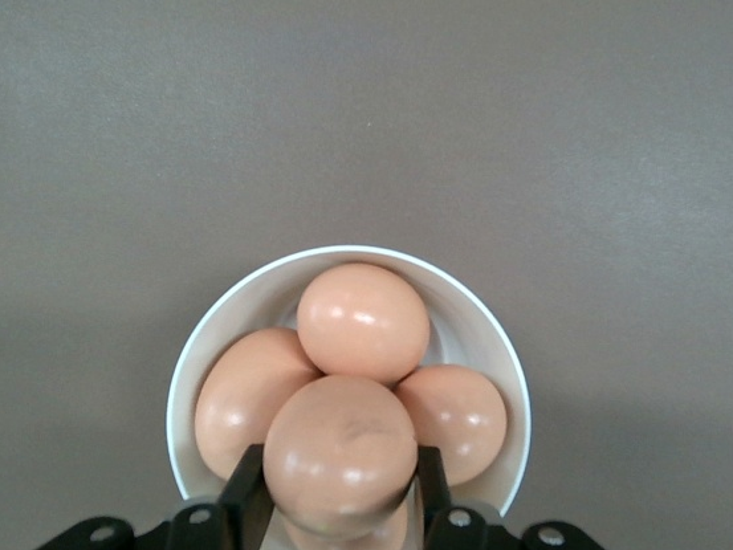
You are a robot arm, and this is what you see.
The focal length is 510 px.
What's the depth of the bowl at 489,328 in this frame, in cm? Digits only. 16.5
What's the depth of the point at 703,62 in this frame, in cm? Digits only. 20.8
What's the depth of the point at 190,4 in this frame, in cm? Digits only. 20.7
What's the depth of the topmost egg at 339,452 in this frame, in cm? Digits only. 13.1
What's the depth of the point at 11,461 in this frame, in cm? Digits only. 21.0
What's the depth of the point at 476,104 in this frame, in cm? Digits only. 20.8
